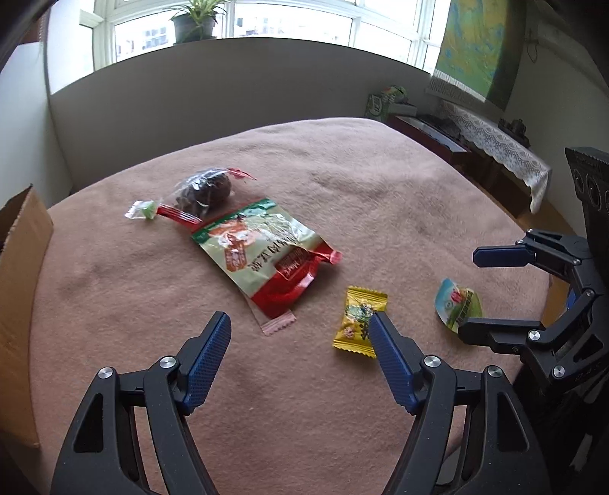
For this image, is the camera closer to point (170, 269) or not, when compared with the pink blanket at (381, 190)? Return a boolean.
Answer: true
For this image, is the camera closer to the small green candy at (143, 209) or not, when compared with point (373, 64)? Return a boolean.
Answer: true
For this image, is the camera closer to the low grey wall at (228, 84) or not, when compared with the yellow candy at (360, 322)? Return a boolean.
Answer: false
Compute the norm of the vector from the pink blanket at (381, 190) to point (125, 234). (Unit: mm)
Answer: approximately 256 millimeters
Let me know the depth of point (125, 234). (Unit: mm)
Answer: approximately 168 millimeters
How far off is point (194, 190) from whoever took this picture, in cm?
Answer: approximately 17 centimeters
